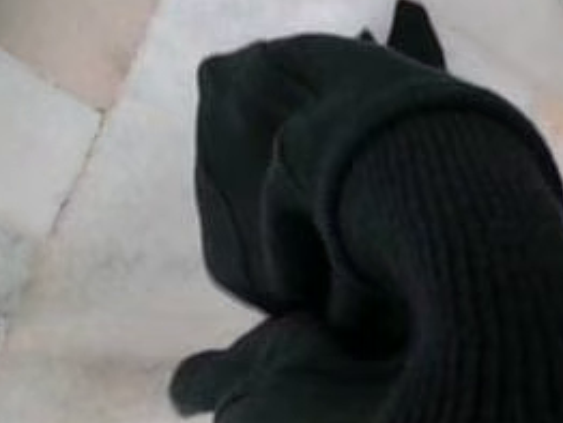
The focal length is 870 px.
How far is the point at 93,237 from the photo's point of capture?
2.318ft

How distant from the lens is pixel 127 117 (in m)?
0.72

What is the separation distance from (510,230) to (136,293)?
25.26 inches

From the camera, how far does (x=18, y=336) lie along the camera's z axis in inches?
27.59

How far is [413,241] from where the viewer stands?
0.226ft

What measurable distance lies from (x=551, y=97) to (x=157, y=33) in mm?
320

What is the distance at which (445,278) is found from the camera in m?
0.07

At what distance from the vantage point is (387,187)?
74 mm

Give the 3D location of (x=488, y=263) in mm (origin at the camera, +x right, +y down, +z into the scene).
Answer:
(16, 4, 64)

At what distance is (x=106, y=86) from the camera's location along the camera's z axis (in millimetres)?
729

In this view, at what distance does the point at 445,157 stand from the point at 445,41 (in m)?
0.64

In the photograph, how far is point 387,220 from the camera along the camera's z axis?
0.239 ft

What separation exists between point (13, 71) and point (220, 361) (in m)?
0.67

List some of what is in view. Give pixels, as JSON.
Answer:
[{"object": "black knitted garment", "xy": [357, 301]}]

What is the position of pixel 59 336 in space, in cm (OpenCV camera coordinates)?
(-16.7, 9.6, 69.6)
